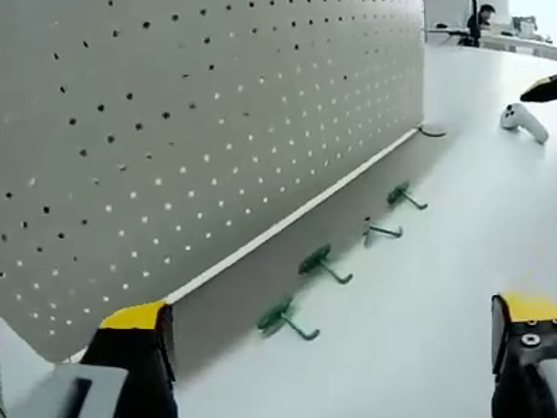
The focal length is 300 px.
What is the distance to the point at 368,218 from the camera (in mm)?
350

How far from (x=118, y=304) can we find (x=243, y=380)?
142 mm

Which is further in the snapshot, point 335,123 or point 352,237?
point 335,123

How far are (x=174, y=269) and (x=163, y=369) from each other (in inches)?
8.99

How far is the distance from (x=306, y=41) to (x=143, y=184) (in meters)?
0.22

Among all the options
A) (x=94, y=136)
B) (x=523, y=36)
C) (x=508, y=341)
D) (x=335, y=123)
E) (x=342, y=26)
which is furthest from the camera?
(x=523, y=36)

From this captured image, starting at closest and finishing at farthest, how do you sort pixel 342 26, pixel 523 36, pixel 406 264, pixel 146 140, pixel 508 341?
pixel 508 341
pixel 146 140
pixel 406 264
pixel 342 26
pixel 523 36

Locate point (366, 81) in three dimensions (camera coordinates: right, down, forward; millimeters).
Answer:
(121, -179, 379)

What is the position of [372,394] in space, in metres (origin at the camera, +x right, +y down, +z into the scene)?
(0.063, 0.145, 0.189)

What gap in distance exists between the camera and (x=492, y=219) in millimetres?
298

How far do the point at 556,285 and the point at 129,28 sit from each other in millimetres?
451

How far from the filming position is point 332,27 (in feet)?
1.00

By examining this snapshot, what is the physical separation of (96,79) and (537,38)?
13.234ft

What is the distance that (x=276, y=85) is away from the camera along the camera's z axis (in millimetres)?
289

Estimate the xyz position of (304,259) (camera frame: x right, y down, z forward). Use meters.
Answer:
(0.027, 0.055, 0.325)

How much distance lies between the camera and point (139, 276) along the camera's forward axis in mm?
268

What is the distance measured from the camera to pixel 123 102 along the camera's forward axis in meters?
0.20

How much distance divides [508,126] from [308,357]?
578 mm

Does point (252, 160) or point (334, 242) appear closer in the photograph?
point (252, 160)

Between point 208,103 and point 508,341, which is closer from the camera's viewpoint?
point 508,341

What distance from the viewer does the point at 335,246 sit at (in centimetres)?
33.0

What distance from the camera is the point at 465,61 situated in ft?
3.48

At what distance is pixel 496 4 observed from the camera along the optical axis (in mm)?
3117
